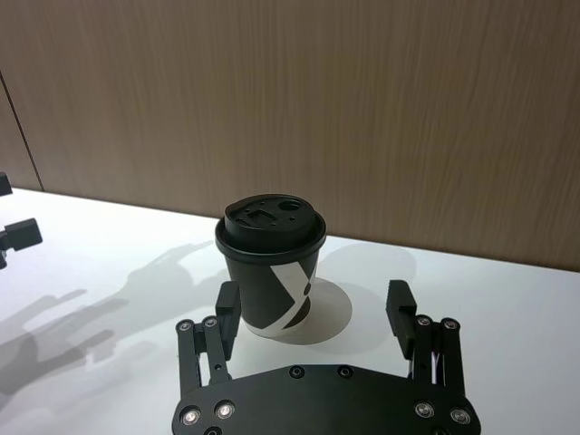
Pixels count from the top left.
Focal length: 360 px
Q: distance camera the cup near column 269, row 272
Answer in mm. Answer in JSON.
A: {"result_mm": 264}
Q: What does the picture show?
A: A robot gripper is facing a dark, lidded paper cup on a white table.
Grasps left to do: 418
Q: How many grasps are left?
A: 418 grasps
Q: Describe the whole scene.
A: A dark cup with a black lid and a pale design stands on a white surface in front of a wood-grain panel. A black two-fingered gripper is open at the bottom of the view, and part of another black device shows at the left edge. Shadows fall across the surface.
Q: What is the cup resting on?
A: The cup is on a white table.
